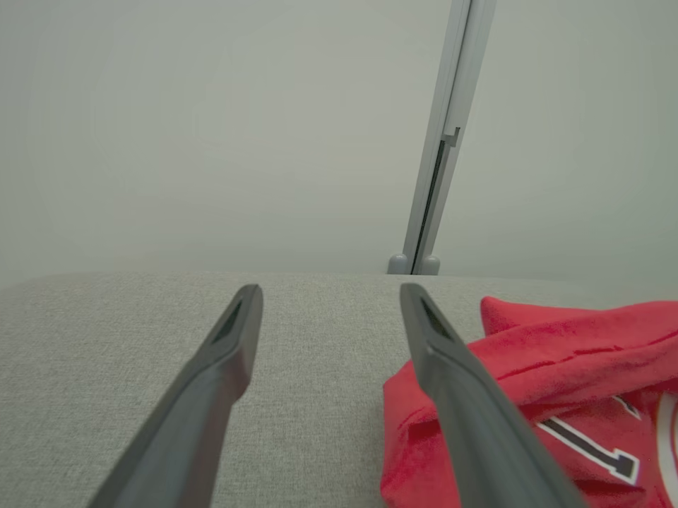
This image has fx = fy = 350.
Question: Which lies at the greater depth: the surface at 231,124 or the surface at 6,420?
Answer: The surface at 231,124 is further.

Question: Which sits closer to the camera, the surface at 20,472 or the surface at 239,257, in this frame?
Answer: That's the surface at 20,472.

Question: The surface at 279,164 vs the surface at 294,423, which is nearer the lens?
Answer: The surface at 294,423 is nearer the lens.

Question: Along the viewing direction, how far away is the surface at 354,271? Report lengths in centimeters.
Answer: Somewhere near 77.5 cm.

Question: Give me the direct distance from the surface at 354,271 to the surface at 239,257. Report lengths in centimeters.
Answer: ~25.1 cm

